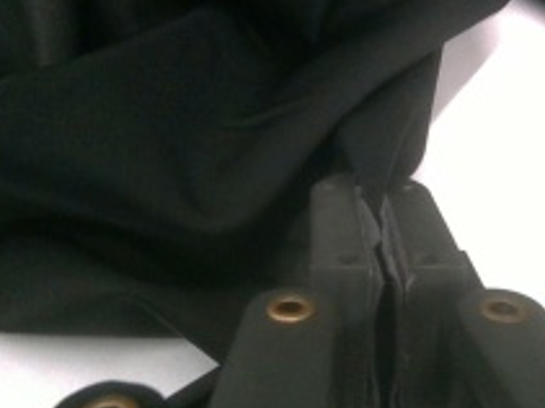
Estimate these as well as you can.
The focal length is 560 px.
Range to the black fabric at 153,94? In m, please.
Around 0.133 m

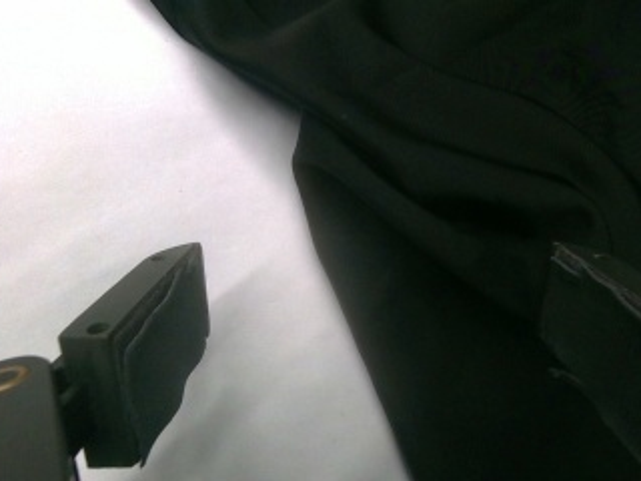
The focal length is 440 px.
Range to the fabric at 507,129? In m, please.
Around 0.145 m

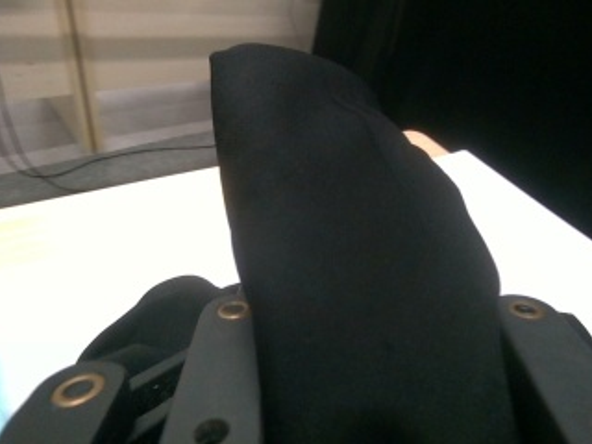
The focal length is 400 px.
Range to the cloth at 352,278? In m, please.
Around 0.072 m

